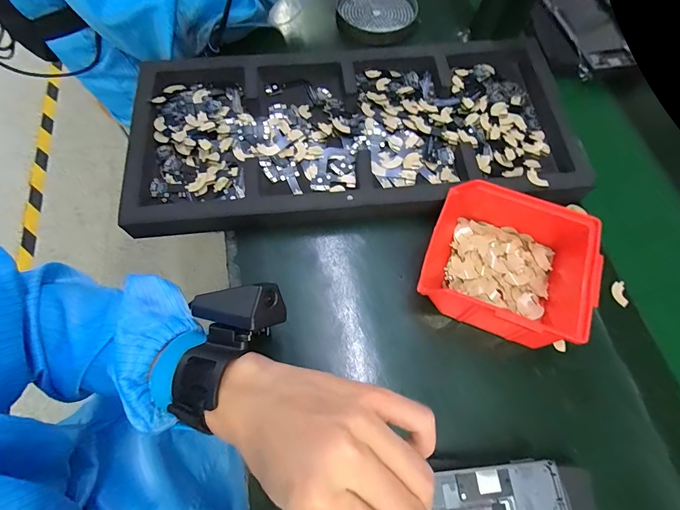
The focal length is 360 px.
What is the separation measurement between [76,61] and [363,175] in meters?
0.556

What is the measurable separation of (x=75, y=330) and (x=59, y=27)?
1.774 feet

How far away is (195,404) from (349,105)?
358mm

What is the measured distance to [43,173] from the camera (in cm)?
121.1

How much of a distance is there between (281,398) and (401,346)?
0.506 ft

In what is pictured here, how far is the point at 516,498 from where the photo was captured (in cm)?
26.6

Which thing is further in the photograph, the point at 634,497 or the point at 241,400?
the point at 634,497

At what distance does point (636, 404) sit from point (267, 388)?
320mm

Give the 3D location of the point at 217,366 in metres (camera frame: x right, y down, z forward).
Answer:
(-0.079, 0.071, 0.228)

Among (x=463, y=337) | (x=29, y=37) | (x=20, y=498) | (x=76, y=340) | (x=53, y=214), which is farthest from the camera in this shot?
(x=53, y=214)

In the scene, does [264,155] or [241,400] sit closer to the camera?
[241,400]

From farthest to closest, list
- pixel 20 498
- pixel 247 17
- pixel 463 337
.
pixel 247 17 > pixel 463 337 > pixel 20 498

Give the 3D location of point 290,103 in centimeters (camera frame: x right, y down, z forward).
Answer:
(-5.9, -18.3, 42.8)

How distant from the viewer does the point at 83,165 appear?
125.3 centimetres

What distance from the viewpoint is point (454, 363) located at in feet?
1.081

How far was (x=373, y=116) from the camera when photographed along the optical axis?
0.418m

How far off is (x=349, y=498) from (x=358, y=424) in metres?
0.033

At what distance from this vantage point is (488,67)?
44.6cm

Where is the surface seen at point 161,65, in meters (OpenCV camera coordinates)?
(-0.214, -0.227, 0.426)

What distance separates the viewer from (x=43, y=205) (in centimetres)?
114.1

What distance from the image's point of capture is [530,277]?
0.351 meters

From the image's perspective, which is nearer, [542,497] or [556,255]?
[542,497]

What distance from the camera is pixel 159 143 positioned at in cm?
39.7
